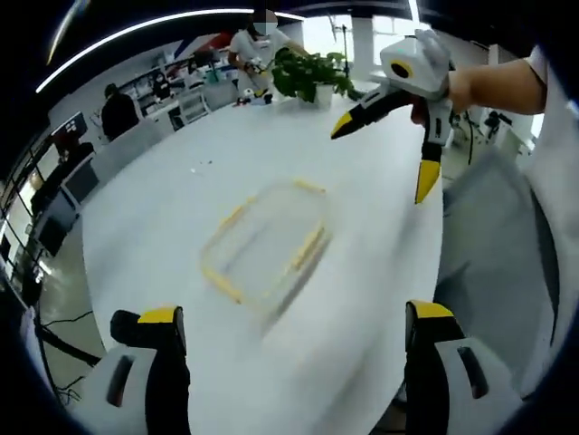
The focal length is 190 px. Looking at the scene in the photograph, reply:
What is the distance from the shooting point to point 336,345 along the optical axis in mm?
190

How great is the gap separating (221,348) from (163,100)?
181.62 inches

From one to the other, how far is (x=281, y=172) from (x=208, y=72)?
164.79 inches

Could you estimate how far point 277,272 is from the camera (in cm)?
26.5

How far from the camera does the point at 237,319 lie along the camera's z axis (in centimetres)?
22.1

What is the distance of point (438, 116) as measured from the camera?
0.149m

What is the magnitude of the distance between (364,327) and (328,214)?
196 mm

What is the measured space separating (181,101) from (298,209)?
2.855m

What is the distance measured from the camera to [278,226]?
0.324m

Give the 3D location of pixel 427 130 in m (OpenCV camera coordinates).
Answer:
(0.152, -0.099, 0.164)

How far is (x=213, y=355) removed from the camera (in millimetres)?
186

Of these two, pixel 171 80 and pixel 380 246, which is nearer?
pixel 380 246

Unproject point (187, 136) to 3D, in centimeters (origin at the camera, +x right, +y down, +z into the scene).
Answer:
(-50.0, -38.2, 74.1)

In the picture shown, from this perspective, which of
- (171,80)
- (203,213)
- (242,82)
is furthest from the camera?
(171,80)

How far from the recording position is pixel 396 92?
0.619 feet

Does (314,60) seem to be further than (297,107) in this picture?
No

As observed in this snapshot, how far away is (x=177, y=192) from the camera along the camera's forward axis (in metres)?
0.430

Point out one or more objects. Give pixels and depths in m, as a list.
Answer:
- table [163,217]: 0.370 m
- blurred container [267,249]: 0.293 m
